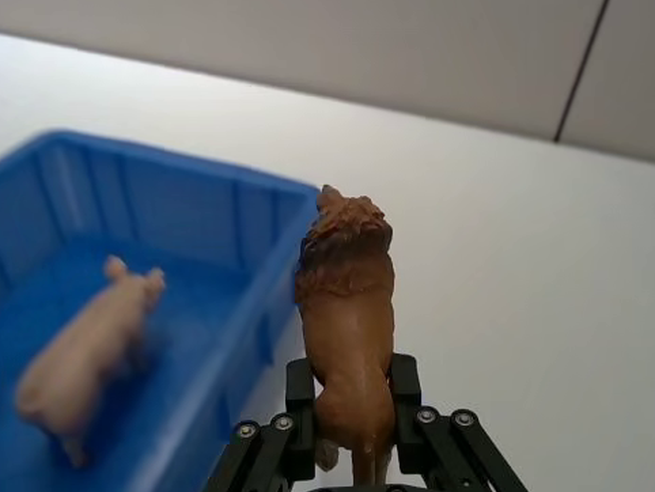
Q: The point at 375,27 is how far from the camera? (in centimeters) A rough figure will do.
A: 50 cm.
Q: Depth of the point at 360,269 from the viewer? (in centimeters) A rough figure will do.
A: 16 cm.
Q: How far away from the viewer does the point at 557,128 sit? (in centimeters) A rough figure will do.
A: 51 cm.
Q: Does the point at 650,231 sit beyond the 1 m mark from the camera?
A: No.
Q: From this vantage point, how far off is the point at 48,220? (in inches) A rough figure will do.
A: 13 in.
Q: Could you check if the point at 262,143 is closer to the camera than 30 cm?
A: No.
